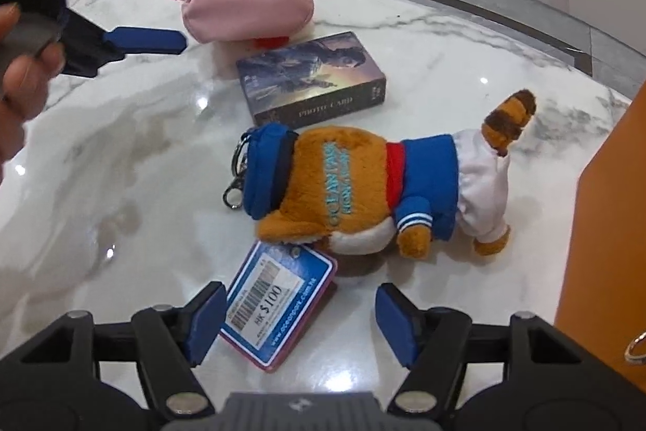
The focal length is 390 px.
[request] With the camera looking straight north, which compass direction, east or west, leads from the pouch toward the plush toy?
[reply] east
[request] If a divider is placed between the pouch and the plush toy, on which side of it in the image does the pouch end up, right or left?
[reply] left
